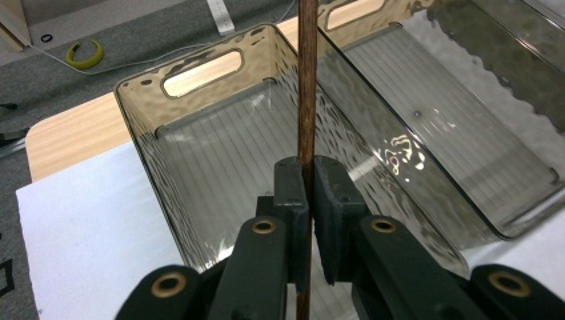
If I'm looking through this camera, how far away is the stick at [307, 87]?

0.082 m.

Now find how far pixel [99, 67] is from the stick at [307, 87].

1.445 m.

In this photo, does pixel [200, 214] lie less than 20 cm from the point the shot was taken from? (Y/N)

N.

